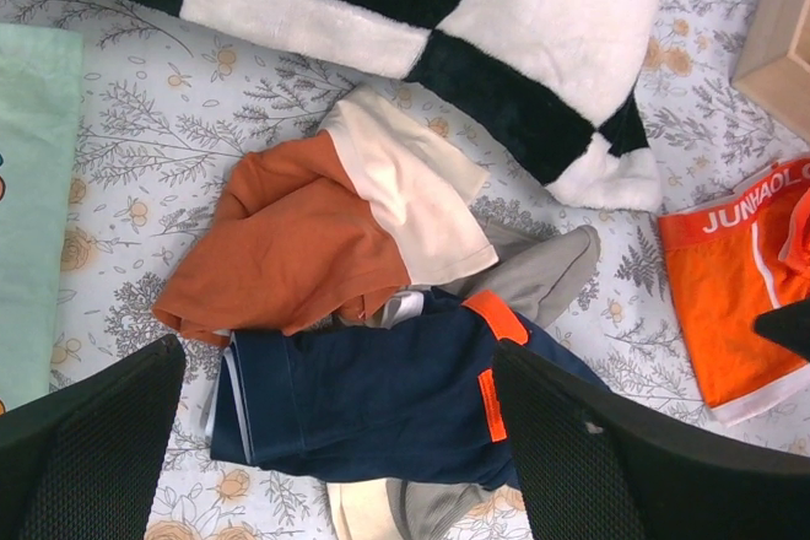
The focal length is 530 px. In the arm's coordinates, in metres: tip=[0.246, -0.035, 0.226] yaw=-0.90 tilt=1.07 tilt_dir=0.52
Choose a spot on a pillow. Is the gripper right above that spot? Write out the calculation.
Pillow: at (523, 48)
Going straight down, the gripper lands at: (267, 362)
Gap right in the picture: about 0.146 m
Gap up in the picture: about 0.193 m
Picture right, in the arm's axes = (cos(yaw), sin(yaw)) = (cos(-0.90), sin(-0.90)) = (0.622, -0.783)
Picture up, in the arm's axes = (-sin(yaw), cos(yaw)) = (0.783, 0.622)
Move = gap right * picture right + gap up * picture up = 0.146 * (0.622, -0.783) + 0.193 * (0.783, 0.622) = (0.242, 0.006) m
Target = tip + move = (0.246, -0.035) + (0.242, 0.006) = (0.488, -0.029) m
Distance to move = sqrt(0.242^2 + 0.006^2) = 0.242 m
Lined up (within 0.02 m)? 0.242 >= 0.02, so no
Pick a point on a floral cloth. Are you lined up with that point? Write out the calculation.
Floral cloth: at (198, 97)
Going straight down, the gripper lands at: (267, 362)
Gap right in the picture: about -0.051 m
Gap up in the picture: about 0.188 m
Picture right, in the arm's axes = (cos(yaw), sin(yaw)) = (cos(-0.90), sin(-0.90)) = (0.622, -0.783)
Picture up, in the arm's axes = (-sin(yaw), cos(yaw)) = (0.783, 0.622)
Move = gap right * picture right + gap up * picture up = -0.051 * (0.622, -0.783) + 0.188 * (0.783, 0.622) = (0.115, 0.157) m
Target = tip + move = (0.246, -0.035) + (0.115, 0.157) = (0.361, 0.122) m
Distance to move = sqrt(0.115^2 + 0.157^2) = 0.195 m
Lined up (within 0.02 m)? 0.195 >= 0.02, so no
